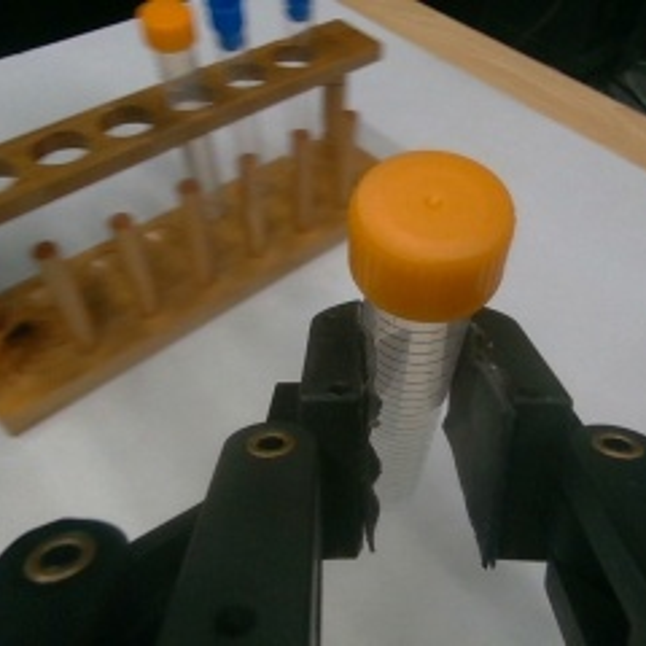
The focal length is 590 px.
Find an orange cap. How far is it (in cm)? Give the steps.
Location: (429, 208)
Opposite edges: (432, 152), (432, 321)
Apparent size = 321 − 152 = 169 px
True size ≈ 1.8 cm
Depth = focal length × true size ÷ apparent size = 590 × 1.8 ÷ 169 = 6.3 cm
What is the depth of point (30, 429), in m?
0.248
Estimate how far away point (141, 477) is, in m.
0.237
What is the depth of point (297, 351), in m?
0.280
